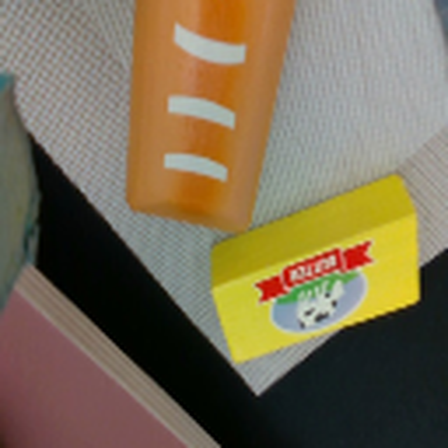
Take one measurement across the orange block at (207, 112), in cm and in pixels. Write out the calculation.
Actual span ~ 4.7 cm
Edge pixels: (130, 108), (269, 116)
Span in pixels = sqrt((269 - 130)**2 + (116 - 108)**2) = 139 px
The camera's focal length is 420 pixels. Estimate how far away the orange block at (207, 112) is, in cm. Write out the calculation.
Depth = focal length * actual span / span in pixels = 420 * 4.7 / 139 = 14.2 cm
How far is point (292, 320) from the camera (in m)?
0.19
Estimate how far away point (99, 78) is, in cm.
16.1
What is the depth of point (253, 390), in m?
0.22
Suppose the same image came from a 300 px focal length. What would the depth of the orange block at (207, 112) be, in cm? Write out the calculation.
Depth = focal length * actual span / span in pixels = 300 * 4.7 / 139 = 10.1 cm
